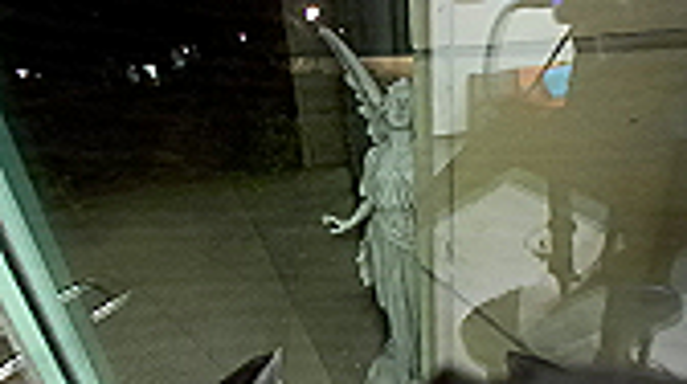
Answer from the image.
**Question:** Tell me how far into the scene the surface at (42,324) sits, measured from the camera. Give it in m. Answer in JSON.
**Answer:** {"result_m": 1.05}

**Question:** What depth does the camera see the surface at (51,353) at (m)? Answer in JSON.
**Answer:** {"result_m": 1.11}

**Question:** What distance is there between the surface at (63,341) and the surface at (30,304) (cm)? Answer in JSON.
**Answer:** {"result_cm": 18}

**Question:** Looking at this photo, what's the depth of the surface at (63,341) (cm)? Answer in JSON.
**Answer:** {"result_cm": 110}

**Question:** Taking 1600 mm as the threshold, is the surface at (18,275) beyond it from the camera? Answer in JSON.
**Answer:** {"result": false}

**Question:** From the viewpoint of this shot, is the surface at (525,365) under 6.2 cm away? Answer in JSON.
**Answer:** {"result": false}

